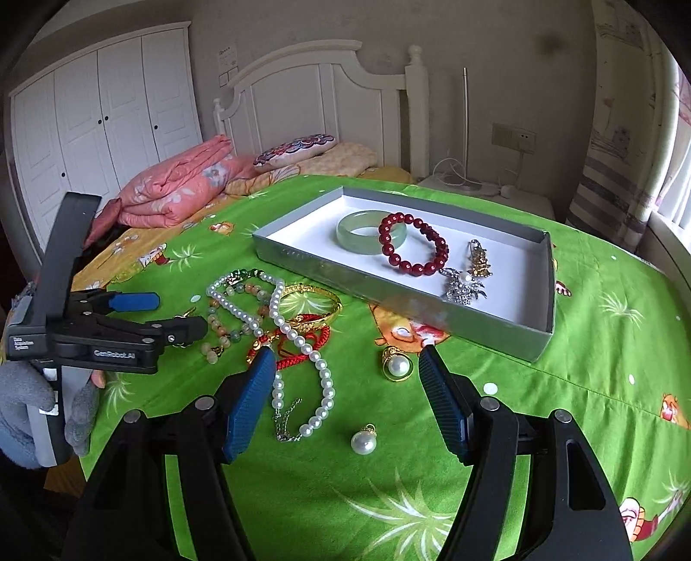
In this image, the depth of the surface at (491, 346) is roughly 17 cm.
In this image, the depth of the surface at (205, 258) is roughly 31 cm.
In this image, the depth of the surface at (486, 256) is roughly 25 cm.
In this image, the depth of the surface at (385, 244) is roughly 25 cm.
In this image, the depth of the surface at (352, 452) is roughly 13 cm.
